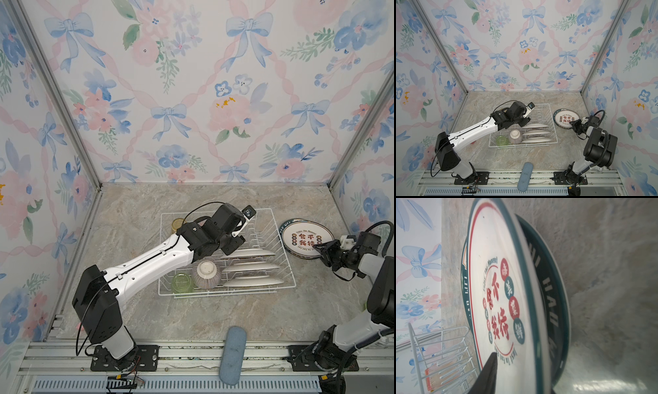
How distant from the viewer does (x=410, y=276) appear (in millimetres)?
381

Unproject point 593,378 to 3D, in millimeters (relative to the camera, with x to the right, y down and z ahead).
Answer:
(51, 60, 94)

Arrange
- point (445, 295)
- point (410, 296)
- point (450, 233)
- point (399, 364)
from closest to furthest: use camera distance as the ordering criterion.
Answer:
point (450, 233)
point (445, 295)
point (410, 296)
point (399, 364)

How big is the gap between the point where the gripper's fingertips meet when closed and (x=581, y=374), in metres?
0.06

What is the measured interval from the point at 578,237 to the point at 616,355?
79 millimetres

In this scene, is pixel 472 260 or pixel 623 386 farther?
pixel 472 260

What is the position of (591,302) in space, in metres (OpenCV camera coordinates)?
(0.044, 0.004, 0.085)

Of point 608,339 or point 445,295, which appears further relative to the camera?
point 445,295

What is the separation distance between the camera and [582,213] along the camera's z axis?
0.08 meters

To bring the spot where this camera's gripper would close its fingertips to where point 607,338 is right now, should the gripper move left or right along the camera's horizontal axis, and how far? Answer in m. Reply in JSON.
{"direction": "right", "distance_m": 0.068}

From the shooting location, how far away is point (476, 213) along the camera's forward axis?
104 mm

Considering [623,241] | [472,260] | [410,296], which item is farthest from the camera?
[410,296]

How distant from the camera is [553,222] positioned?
9.1 cm

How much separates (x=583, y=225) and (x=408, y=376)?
1.12m

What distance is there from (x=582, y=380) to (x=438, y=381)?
437mm

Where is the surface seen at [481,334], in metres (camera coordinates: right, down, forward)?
(-0.075, 0.060, 0.174)

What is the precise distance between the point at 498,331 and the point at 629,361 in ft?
0.36

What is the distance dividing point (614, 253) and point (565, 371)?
0.10m

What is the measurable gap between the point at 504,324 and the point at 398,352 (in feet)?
3.51

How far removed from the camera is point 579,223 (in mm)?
81

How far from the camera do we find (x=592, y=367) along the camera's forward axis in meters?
0.09

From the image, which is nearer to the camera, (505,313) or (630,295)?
(630,295)

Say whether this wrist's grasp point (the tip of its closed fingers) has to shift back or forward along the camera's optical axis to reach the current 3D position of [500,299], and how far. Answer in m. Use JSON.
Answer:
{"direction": "forward", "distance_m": 0.025}

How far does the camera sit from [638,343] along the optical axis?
0.07 metres

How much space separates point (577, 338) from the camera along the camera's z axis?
3.78 inches

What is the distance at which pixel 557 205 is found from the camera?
0.09 metres

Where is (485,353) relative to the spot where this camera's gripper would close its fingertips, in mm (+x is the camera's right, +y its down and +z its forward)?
(-52, 35, 74)
